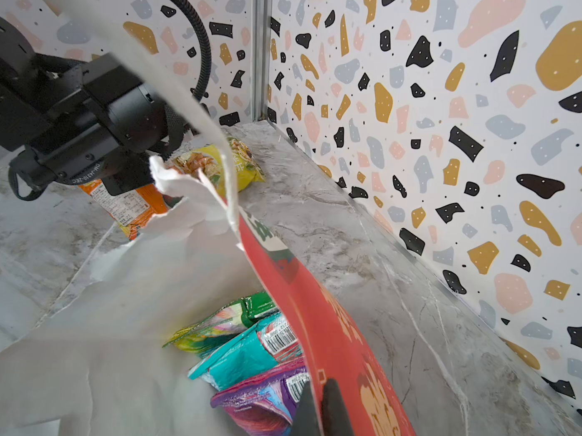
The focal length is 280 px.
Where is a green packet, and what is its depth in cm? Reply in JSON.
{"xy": [203, 336], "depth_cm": 28.1}
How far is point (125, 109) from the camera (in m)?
0.227
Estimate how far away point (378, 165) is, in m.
0.546
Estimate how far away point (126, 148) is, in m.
0.243
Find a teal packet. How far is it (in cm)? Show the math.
Position in the image: (264, 346)
Opposite edges: (233, 338), (251, 376)
Size in the image = sqrt((251 - 233)**2 + (376 - 338)**2) = 42 px
Physical size ~ 3.4 cm
Depth = focal length * physical size / size in the image = 280 * 3.4 / 42 = 22.7 cm
